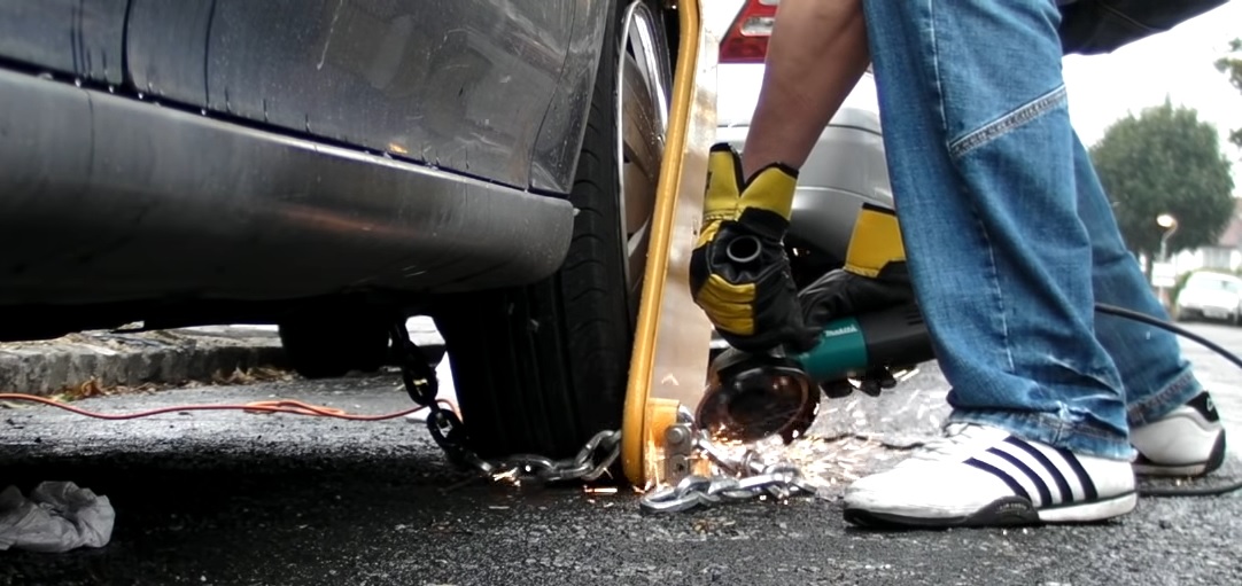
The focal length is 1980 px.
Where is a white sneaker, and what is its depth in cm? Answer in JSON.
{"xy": [991, 485], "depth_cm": 171.4}
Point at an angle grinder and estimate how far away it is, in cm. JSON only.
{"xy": [804, 375], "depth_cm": 210.0}
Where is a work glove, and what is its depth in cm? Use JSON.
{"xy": [746, 257], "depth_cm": 197.6}
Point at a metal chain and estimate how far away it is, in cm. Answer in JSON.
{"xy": [597, 454], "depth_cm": 195.0}
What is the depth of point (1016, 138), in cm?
174.9
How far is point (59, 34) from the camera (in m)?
1.178
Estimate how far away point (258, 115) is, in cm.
130.9
